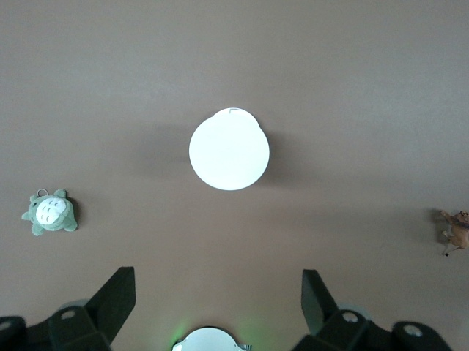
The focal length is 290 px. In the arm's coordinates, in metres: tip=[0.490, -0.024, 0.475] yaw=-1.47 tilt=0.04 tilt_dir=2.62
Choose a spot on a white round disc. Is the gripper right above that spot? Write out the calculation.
White round disc: at (229, 146)
Where the gripper would land: (237, 180)
Offset right in the image ≈ -0.005 m
Offset up in the image ≈ 0.078 m
Image right, in the arm's axes = (cos(yaw), sin(yaw)) = (cos(-1.47), sin(-1.47)) = (0.101, -0.995)
Image up, in the arm's axes = (-sin(yaw), cos(yaw)) = (0.995, 0.101)
Move = offset right × image right + offset up × image up = -0.005 × (0.101, -0.995) + 0.078 × (0.995, 0.101) = (0.077, 0.013) m
Goal = tip + move = (0.490, -0.024) + (0.077, 0.013) = (0.567, -0.011) m
Distance to move = √(0.077² + 0.013²) = 0.078 m
Lined up (within 0.02 m)? 0.078 ≥ 0.02, so no
